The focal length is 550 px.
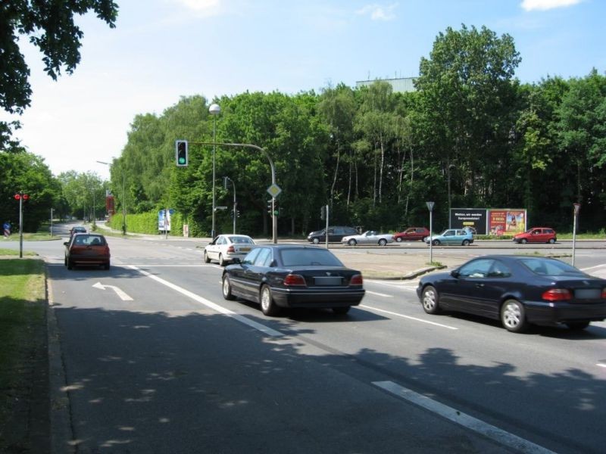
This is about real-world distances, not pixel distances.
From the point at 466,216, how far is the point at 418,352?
5168 cm

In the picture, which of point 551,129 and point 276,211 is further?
point 551,129

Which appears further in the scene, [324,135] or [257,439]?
[324,135]

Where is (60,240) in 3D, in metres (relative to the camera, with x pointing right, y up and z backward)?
(-24.49, -1.42, -56.06)

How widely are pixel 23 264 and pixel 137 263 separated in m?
5.58

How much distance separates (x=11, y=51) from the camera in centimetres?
701

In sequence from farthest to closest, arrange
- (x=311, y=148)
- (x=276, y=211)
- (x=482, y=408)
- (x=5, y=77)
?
1. (x=311, y=148)
2. (x=276, y=211)
3. (x=5, y=77)
4. (x=482, y=408)

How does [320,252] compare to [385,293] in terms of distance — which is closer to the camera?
[320,252]

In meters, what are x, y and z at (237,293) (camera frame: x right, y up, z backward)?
(-1.48, -1.50, -12.53)

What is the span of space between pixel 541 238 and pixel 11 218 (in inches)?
2626

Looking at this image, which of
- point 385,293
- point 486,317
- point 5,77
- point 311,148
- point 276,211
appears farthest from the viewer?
point 311,148

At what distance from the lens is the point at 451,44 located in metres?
61.9

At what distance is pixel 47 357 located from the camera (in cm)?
692

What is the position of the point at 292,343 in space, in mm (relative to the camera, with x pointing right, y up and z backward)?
(-154, -1758, -8320)

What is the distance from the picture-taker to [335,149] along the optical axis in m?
66.9

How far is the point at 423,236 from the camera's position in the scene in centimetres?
5659

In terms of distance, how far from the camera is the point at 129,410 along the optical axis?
5.19 m

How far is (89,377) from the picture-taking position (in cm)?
631

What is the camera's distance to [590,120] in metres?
59.9

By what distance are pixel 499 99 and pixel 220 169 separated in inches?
1259

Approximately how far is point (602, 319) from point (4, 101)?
393 inches

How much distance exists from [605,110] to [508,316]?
192 ft

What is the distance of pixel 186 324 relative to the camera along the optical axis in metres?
9.93
